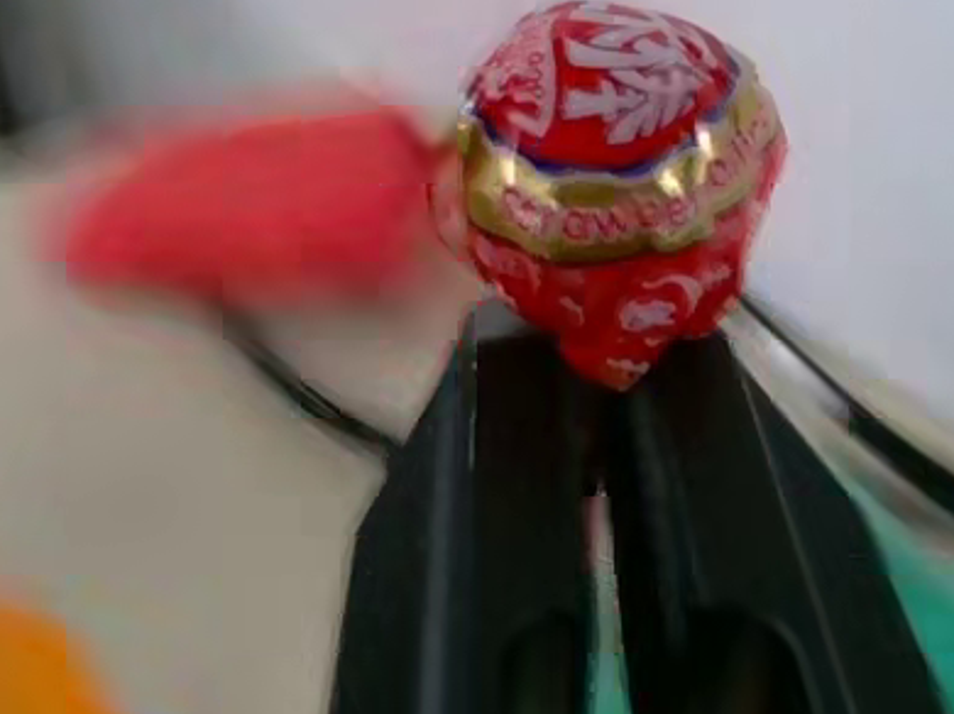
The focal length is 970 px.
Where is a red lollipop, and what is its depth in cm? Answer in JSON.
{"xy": [610, 179], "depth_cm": 6.7}
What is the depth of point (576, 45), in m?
0.072
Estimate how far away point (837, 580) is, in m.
0.062
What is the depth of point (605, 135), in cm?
6.7
